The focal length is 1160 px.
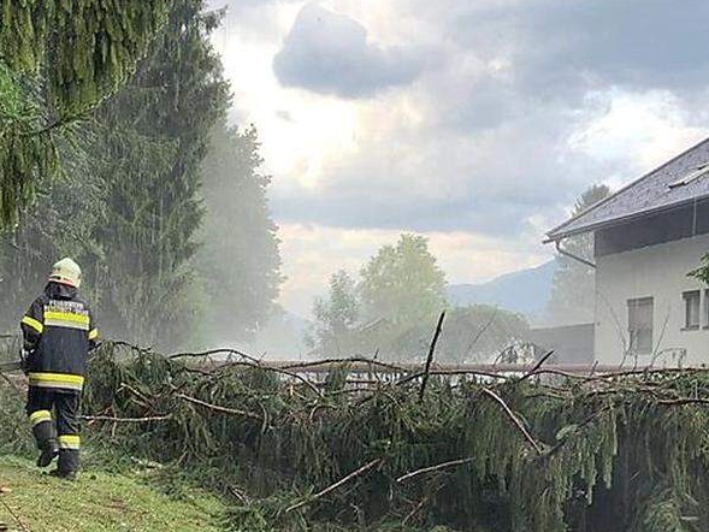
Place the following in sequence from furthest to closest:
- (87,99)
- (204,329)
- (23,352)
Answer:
(204,329)
(23,352)
(87,99)

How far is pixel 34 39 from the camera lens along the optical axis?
5.69m

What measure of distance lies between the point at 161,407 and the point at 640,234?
18943 mm

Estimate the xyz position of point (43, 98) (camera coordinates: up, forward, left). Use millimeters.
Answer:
(2823, 20183, 5213)

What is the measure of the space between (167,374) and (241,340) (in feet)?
199

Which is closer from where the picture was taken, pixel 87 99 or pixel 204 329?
pixel 87 99

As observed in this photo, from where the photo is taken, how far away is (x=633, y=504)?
889cm

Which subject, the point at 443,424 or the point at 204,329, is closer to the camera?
the point at 443,424

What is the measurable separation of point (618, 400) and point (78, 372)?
4.20 metres

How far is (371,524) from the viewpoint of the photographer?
9.90 meters

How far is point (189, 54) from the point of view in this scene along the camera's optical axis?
3107 centimetres

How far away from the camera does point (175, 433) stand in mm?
10865

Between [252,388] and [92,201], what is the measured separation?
57.9ft

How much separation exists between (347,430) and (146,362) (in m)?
2.32

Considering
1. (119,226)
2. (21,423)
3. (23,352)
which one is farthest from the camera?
(119,226)

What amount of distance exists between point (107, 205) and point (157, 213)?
1.47m

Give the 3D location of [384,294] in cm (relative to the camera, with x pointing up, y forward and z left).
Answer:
(-187, 7644, -201)

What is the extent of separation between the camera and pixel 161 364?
1128 centimetres

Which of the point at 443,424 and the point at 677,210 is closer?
the point at 443,424

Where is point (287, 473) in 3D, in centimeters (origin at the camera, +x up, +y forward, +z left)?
(-185, 1038, 60)

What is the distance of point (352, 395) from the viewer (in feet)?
34.2

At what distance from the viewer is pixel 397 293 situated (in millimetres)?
76061

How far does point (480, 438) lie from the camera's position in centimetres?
927
